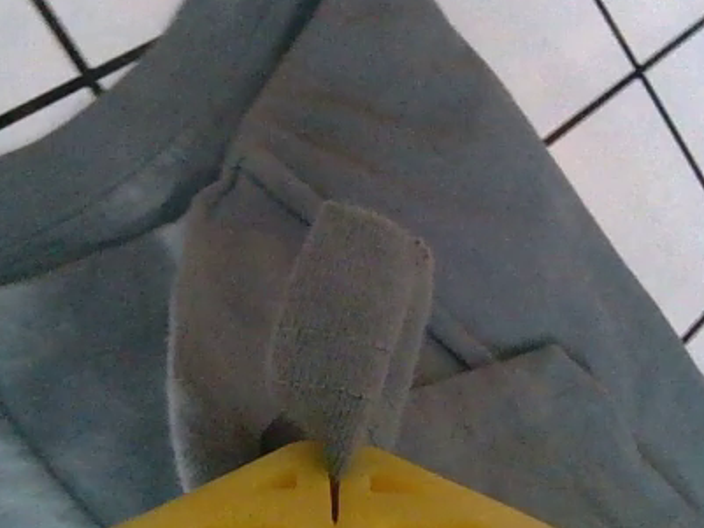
Query: What depth would a depth sensor at the camera report for the point at x=186, y=504? (Unit: centimeters)
Result: 7.5
Query: How far away from the viewer does the point at x=617, y=404 sit? (Unit: centimeters)
Result: 25.9
Query: Looking at this photo, would you say the point at x=13, y=92 is nearer to the camera than the point at x=697, y=199? (yes/no)
Result: yes
Query: If you stretched a string from the point at x=13, y=92 straight to the point at x=488, y=369, how long would it be? (Unit: centimeters)
Result: 17.2
Query: How much farther off is the point at x=488, y=369 than the point at x=165, y=499? (Unit: centimeters)
Result: 4.3
